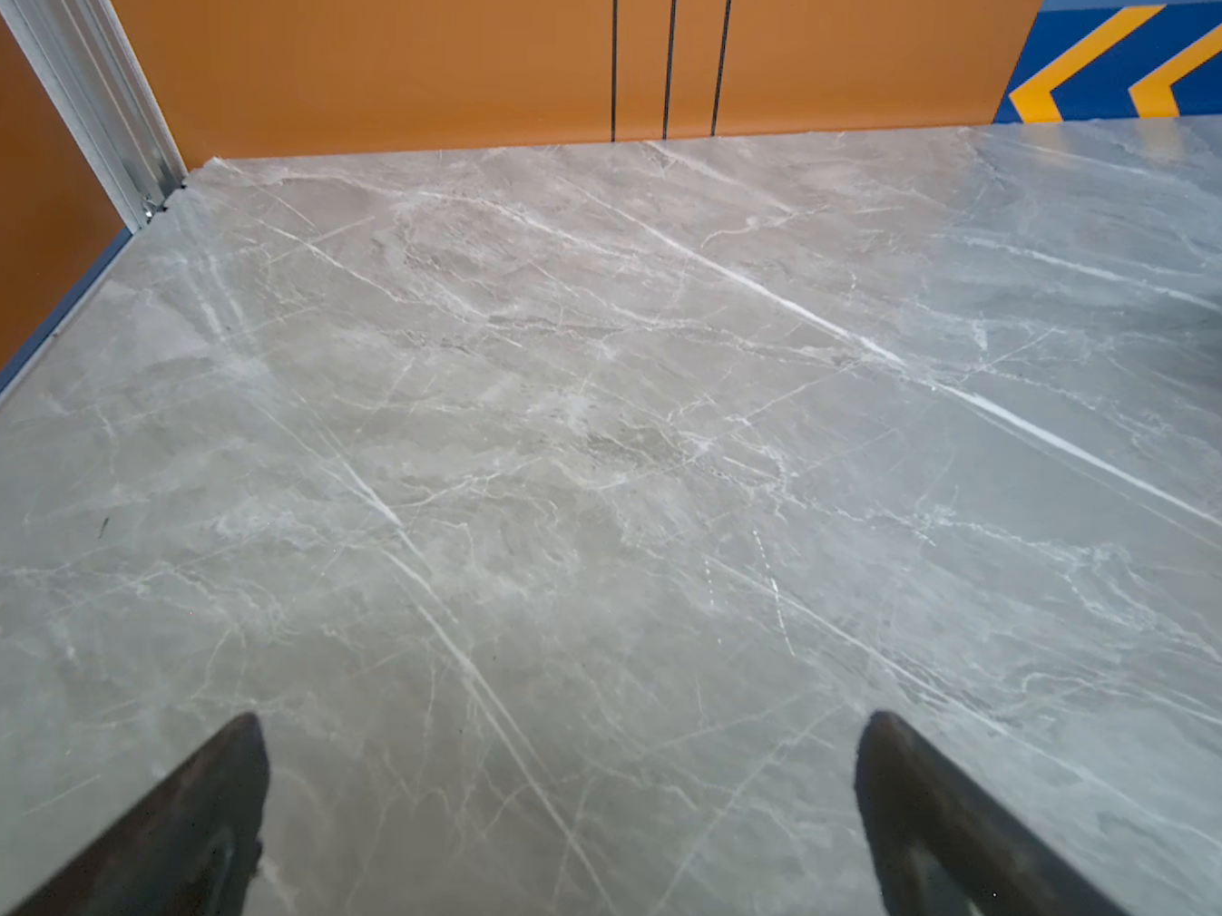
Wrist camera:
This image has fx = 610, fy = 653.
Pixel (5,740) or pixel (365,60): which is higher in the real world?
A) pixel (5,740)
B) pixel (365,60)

B) pixel (365,60)

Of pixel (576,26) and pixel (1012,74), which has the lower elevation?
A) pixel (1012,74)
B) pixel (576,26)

A) pixel (1012,74)

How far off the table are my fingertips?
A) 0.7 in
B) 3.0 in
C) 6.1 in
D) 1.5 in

B) 3.0 in

